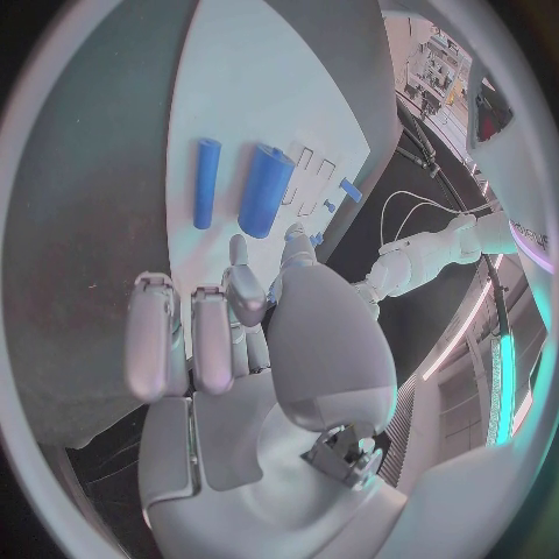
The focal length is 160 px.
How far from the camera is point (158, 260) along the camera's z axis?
0.108 meters

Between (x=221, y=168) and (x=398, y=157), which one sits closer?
(x=221, y=168)

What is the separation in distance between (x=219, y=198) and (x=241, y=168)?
0.088 ft

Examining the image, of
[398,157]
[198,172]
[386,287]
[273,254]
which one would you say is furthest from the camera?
[398,157]

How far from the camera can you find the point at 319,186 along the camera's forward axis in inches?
7.14

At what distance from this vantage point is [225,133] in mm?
85

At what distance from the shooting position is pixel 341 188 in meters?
0.284

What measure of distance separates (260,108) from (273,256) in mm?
192

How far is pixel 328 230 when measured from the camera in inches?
17.49

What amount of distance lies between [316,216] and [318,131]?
5.81 inches

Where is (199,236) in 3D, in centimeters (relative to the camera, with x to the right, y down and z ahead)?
(-6.5, -2.9, 12.7)

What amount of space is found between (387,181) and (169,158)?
816 millimetres

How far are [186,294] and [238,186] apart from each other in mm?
108

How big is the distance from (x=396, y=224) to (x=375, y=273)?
0.442m

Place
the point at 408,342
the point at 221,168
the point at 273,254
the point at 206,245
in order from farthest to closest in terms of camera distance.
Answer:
the point at 408,342 > the point at 273,254 > the point at 206,245 > the point at 221,168

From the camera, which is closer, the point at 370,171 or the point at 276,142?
the point at 276,142

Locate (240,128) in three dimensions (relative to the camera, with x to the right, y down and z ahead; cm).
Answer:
(-2.4, -8.5, 8.9)

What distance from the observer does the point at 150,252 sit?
0.323ft

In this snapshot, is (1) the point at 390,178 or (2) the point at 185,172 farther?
(1) the point at 390,178

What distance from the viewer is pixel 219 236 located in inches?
5.74

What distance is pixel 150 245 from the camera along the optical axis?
0.314 ft

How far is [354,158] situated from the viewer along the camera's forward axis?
24.5 cm

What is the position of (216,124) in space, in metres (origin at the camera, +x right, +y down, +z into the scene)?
(-0.037, -0.078, 0.077)
